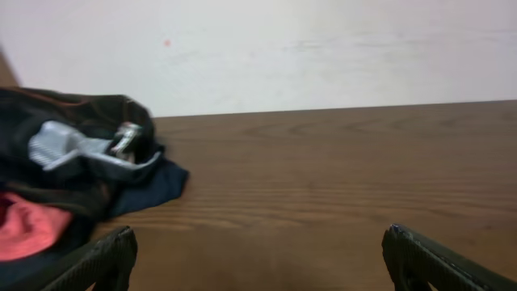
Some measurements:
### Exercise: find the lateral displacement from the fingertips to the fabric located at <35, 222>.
Left 23.2 cm

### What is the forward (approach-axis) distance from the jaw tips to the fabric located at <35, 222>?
About 13.4 cm

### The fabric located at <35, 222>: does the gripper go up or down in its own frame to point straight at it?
Down

